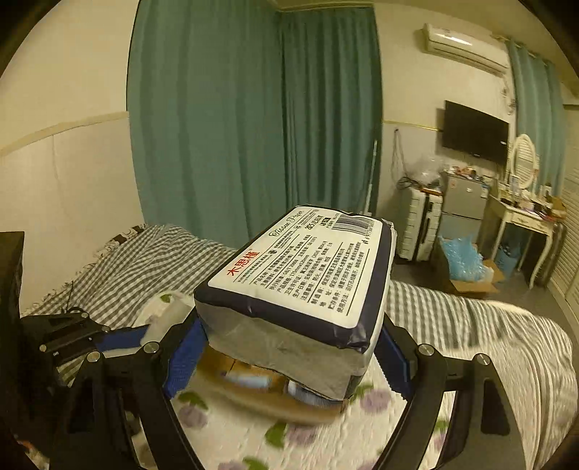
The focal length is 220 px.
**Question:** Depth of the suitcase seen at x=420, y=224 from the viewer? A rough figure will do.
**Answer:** About 1.47 meters

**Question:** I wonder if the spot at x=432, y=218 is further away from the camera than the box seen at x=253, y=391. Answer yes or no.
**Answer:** Yes

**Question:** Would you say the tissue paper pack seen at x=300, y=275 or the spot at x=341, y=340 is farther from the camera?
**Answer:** The tissue paper pack seen at x=300, y=275

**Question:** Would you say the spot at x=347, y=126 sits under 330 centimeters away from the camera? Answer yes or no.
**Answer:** Yes

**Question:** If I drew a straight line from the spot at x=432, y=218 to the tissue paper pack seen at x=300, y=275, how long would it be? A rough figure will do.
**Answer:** About 1.70 meters

